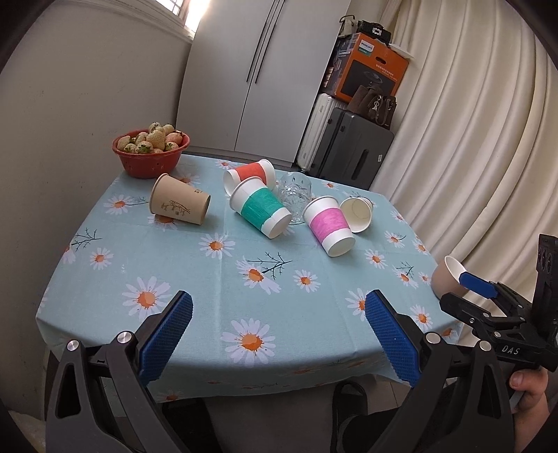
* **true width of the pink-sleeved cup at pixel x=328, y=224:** 6 centimetres
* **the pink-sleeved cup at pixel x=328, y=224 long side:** 11 centimetres
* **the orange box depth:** 99 centimetres
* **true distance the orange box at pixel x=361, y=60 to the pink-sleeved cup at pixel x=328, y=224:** 136 centimetres
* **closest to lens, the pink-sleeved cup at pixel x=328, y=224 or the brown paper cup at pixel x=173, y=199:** the brown paper cup
